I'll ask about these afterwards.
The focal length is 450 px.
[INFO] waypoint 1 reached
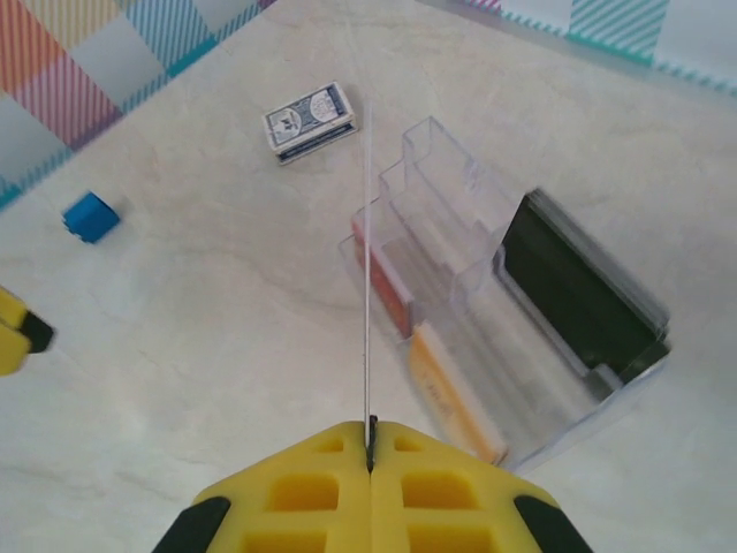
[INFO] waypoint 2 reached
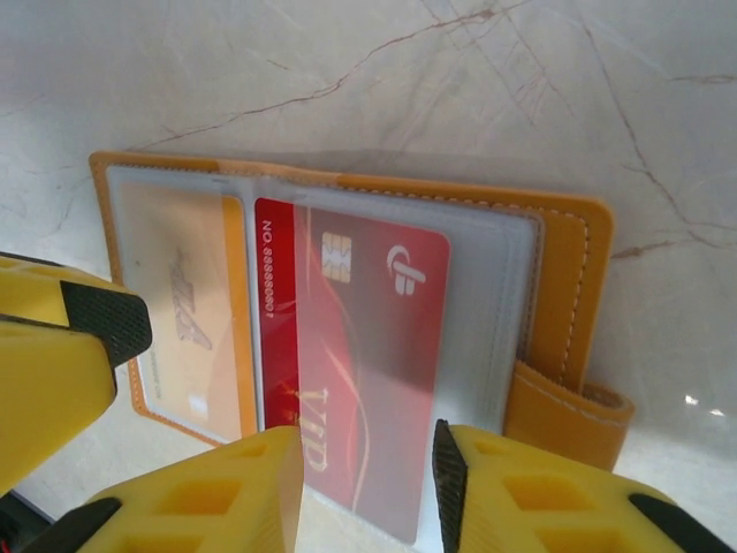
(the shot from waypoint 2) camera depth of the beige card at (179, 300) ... 14.5 cm
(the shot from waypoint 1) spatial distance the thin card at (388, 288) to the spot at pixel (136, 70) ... 54.9 cm
